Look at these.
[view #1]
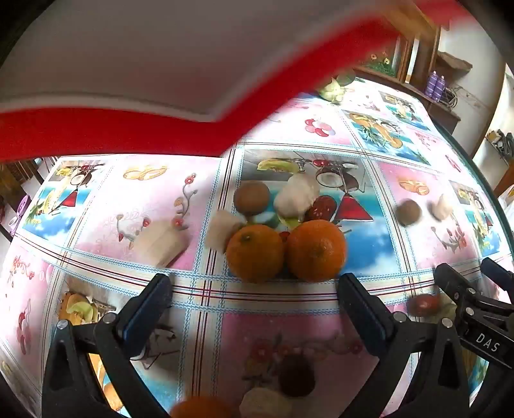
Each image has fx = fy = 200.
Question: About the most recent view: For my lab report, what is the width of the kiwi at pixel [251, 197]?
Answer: ~2.6 centimetres.

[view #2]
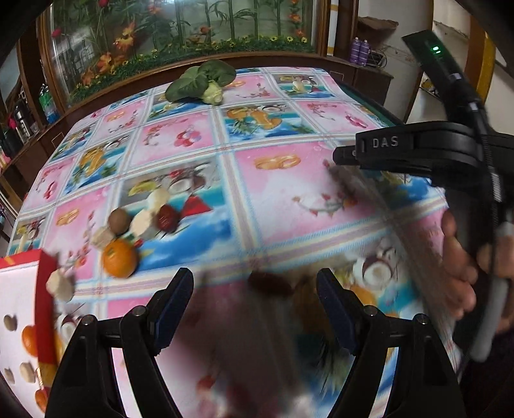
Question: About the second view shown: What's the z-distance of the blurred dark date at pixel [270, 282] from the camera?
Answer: ~14.0 centimetres.

